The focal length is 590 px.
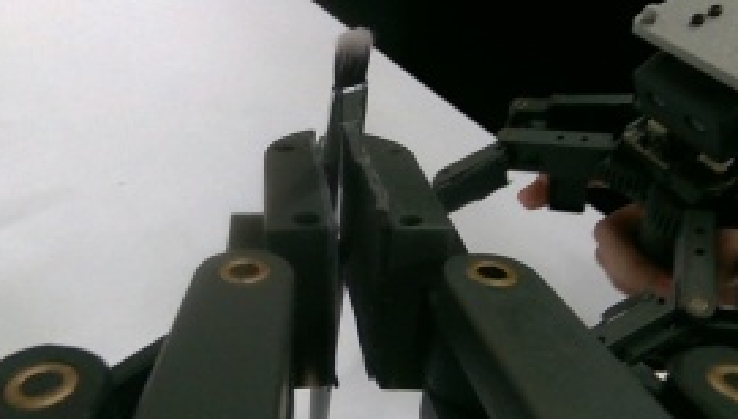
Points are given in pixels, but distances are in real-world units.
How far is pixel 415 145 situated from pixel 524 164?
0.21 metres

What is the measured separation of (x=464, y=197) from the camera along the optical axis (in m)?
0.30

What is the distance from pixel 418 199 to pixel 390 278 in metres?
0.01

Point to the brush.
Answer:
(347, 104)

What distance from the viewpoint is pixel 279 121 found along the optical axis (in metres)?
0.42

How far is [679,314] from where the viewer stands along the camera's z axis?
0.722ft

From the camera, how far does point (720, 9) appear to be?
223mm

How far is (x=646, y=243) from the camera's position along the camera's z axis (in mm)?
265

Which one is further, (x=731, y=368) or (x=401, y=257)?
(x=401, y=257)

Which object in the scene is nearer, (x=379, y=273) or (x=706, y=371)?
(x=706, y=371)

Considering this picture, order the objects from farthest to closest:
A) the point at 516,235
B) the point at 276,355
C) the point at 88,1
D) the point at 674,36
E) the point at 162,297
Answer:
the point at 516,235
the point at 88,1
the point at 162,297
the point at 674,36
the point at 276,355

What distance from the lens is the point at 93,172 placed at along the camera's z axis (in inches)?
11.61

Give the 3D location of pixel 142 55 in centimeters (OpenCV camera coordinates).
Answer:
(-15.6, -10.7, 39.8)

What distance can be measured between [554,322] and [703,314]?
0.17m

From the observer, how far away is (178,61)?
1.360 ft

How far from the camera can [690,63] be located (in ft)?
0.76

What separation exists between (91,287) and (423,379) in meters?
0.20

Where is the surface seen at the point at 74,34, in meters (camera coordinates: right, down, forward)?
(-0.194, -0.116, 0.376)
